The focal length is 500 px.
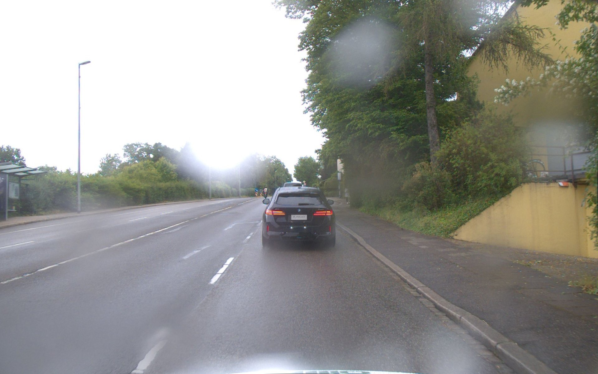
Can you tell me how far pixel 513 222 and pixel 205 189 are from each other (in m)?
64.0

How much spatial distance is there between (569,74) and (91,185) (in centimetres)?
3822

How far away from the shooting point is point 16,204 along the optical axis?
30.4 meters

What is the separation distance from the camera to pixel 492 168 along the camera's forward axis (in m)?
16.2

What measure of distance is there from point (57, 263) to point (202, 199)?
63810 millimetres

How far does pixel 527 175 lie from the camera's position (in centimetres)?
1554

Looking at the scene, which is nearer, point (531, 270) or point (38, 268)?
point (531, 270)

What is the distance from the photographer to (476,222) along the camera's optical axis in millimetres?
14797

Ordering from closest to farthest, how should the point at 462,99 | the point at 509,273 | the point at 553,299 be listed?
the point at 553,299 → the point at 509,273 → the point at 462,99

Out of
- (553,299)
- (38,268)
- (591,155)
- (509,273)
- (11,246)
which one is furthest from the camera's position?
(11,246)

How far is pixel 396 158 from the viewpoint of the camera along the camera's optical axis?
2018 centimetres

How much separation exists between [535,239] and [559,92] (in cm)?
903

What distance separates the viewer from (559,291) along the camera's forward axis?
22.3ft

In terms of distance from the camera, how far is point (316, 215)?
1179cm

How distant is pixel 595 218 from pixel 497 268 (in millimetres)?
2348

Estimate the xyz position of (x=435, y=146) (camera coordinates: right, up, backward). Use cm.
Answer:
(470, 128, -1801)

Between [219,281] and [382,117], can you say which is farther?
[382,117]

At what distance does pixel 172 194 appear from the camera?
6187cm

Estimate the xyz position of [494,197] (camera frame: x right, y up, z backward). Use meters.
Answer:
(5.76, -0.40, -15.20)

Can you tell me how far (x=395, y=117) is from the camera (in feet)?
64.2

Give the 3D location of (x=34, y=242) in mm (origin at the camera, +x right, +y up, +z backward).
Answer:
(-8025, -1671, -14967)

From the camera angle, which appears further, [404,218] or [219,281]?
[404,218]

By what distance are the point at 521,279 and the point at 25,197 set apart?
31.6 meters
